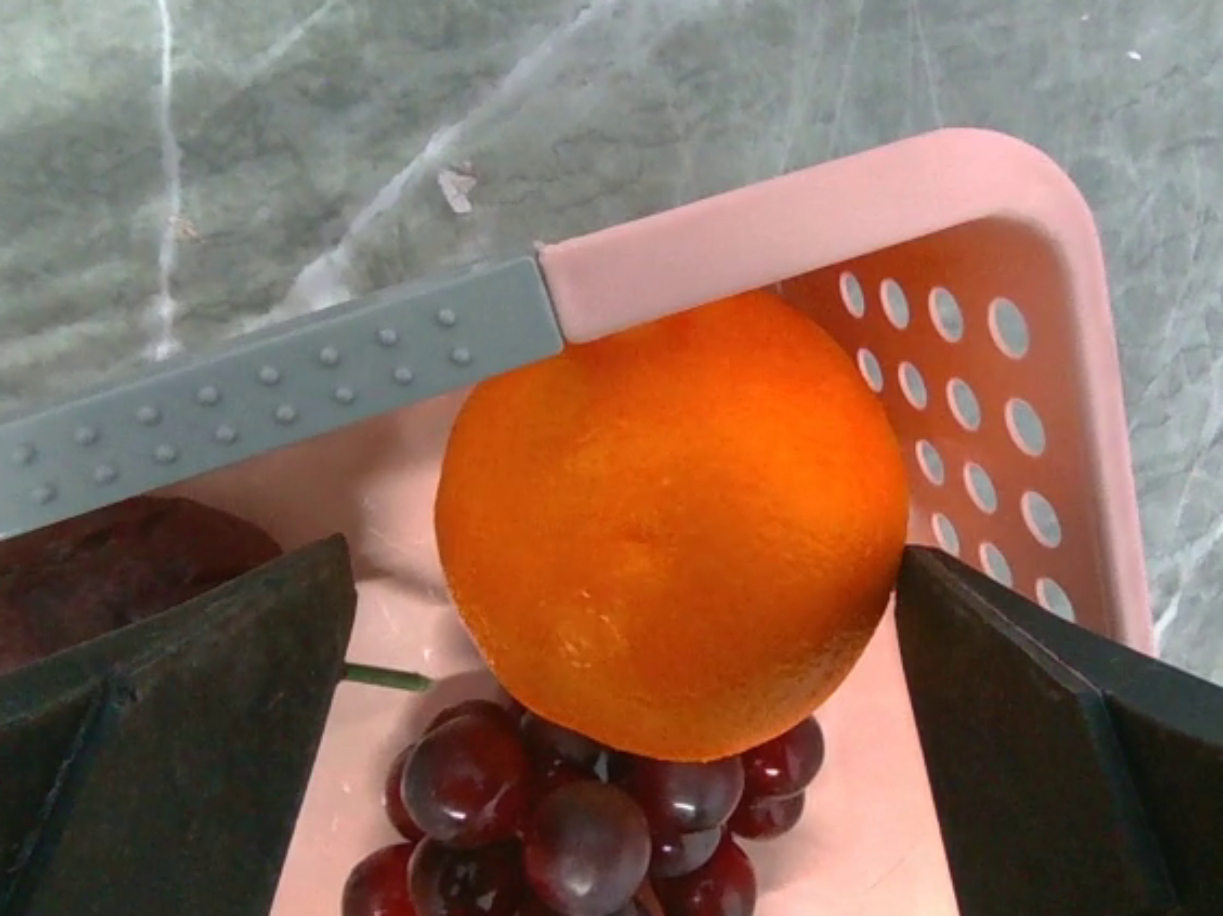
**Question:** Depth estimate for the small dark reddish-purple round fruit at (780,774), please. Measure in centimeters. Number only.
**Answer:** 18.8

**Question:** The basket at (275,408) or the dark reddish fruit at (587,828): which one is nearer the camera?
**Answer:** basket

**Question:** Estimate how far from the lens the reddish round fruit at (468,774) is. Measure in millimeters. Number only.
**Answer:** 150

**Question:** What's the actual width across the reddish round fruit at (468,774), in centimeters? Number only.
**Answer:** 2.0

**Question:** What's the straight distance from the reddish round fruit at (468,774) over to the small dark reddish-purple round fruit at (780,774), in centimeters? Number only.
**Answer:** 6.8

